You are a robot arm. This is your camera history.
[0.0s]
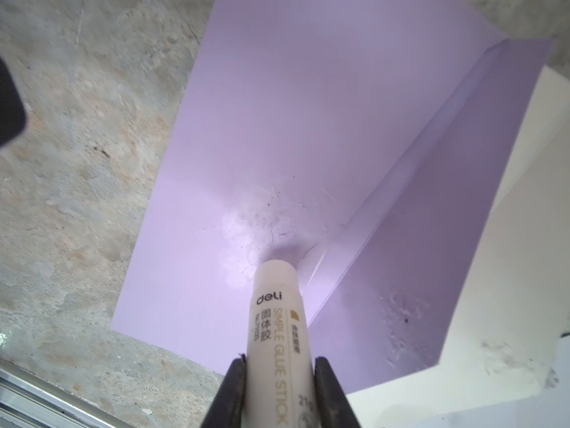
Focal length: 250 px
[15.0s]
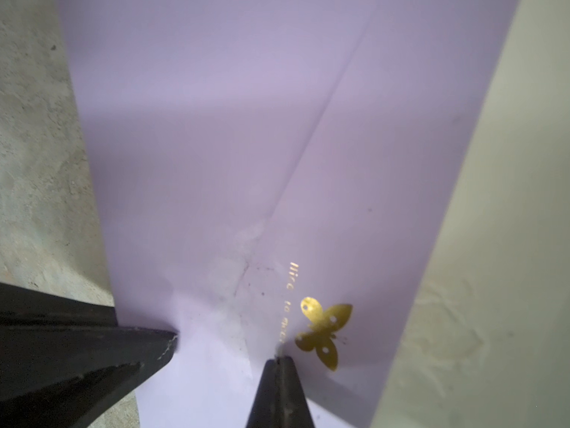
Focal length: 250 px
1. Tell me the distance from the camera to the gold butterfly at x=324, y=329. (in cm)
about 8.6 cm
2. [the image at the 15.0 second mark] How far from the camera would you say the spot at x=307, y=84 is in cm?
about 7.0 cm
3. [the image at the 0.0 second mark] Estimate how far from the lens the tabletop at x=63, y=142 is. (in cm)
about 13.0 cm
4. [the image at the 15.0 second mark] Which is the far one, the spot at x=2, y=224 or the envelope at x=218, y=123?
the spot at x=2, y=224
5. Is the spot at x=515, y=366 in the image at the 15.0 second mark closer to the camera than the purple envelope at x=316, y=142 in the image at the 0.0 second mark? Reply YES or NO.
YES
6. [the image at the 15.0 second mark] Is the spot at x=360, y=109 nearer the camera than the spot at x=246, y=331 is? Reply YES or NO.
YES
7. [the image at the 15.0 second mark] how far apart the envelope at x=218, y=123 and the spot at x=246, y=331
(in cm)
about 7.4 cm
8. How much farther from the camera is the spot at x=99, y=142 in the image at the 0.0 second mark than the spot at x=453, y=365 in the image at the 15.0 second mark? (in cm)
5.7 cm
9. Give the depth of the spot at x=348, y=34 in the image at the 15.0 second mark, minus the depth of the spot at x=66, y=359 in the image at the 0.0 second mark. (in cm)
-11.3 cm
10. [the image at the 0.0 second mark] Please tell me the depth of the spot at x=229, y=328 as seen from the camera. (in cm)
about 16.2 cm
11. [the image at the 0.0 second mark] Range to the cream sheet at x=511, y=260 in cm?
about 13.0 cm
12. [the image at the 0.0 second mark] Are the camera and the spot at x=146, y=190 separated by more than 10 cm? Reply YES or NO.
YES
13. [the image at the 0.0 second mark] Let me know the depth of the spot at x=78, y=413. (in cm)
about 19.4 cm
